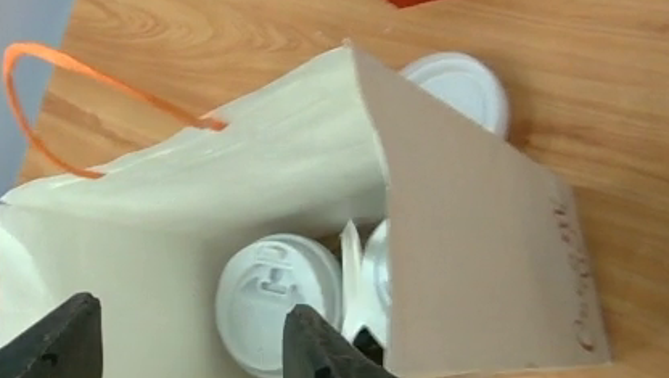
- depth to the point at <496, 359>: 27.3 centimeters
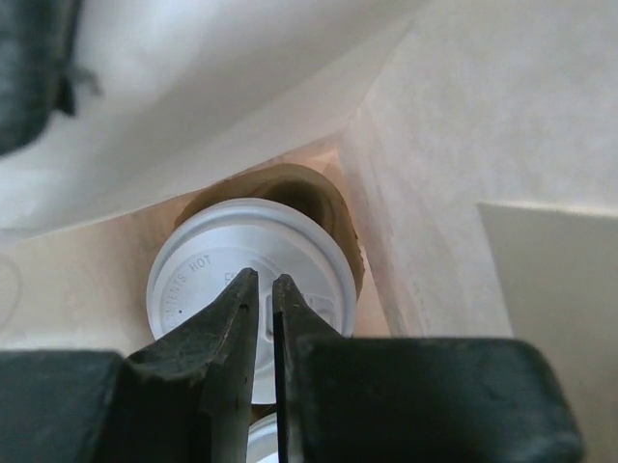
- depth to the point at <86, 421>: 3.2 centimeters
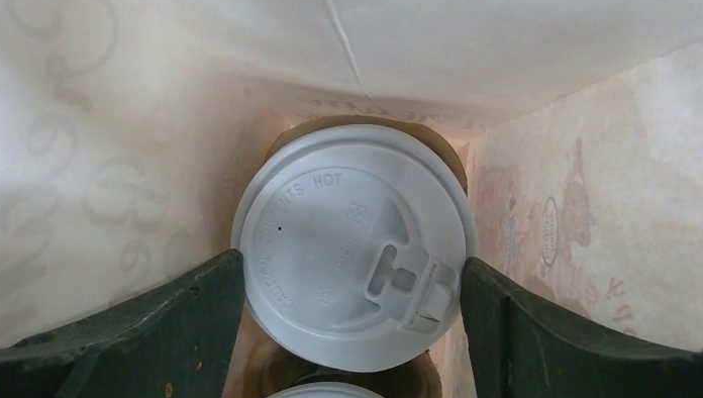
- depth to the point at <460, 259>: 14.0 centimeters
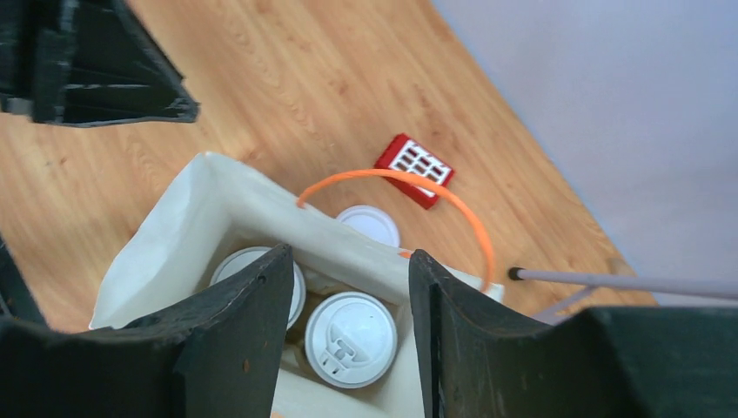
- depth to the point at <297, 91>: 55.6 centimeters
